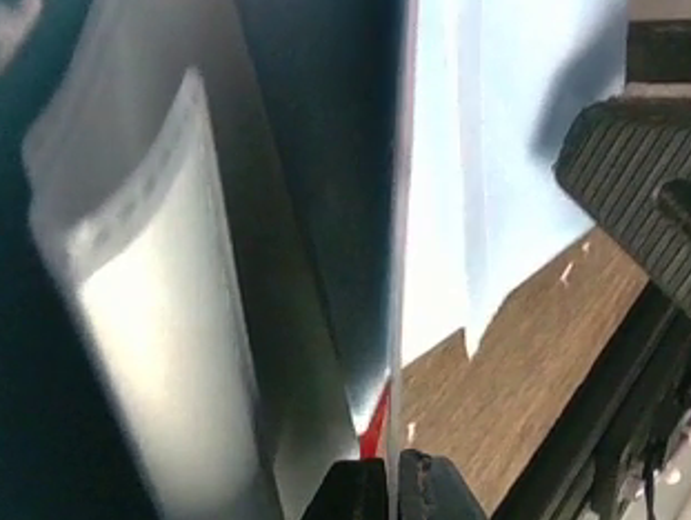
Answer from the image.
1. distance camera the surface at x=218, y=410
About 8.4 cm
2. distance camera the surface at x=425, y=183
About 11.9 cm
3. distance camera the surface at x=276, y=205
About 10.1 cm
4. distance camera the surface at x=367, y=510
About 8.0 cm
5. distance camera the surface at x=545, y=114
About 13.1 cm
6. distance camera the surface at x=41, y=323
About 7.6 cm
